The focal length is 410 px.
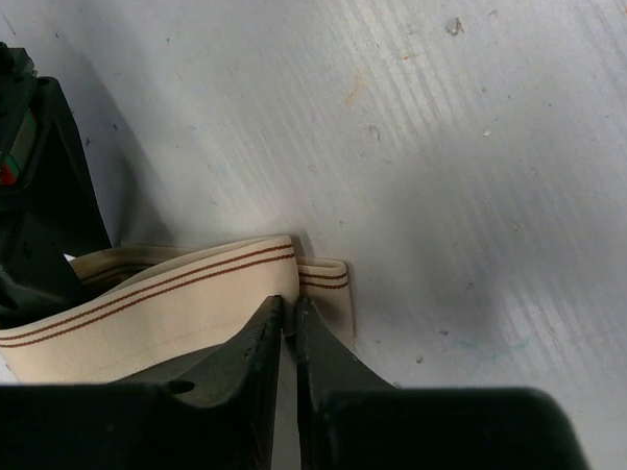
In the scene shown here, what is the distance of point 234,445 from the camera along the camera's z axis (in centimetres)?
6.3

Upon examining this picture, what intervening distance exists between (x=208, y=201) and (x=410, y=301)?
3.46 inches

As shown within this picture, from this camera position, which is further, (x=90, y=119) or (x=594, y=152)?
(x=90, y=119)

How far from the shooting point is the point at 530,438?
1.24 inches

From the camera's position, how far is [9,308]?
140mm

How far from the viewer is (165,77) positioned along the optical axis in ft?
0.505

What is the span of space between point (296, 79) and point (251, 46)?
20 millimetres

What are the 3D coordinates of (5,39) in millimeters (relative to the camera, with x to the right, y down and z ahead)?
(-141, -90, 184)

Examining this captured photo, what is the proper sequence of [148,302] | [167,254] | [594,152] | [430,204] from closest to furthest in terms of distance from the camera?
[594,152] → [430,204] → [148,302] → [167,254]

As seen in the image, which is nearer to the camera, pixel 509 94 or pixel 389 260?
pixel 509 94

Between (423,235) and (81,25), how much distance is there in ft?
0.518

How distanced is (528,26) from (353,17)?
4.7 centimetres

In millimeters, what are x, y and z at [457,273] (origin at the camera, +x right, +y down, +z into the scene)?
(46, 12, 130)

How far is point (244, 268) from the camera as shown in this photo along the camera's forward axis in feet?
0.504

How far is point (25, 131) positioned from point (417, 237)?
0.128 meters

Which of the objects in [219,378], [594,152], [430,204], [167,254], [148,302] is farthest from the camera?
[167,254]

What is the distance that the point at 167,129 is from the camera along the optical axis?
0.531 ft

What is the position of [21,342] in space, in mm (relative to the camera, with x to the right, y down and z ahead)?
(-110, 40, 151)

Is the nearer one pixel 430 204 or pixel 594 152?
pixel 594 152

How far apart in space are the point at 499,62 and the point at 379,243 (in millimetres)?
64

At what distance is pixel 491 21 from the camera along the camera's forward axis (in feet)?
0.341

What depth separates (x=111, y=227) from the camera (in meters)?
0.197

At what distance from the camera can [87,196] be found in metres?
0.172
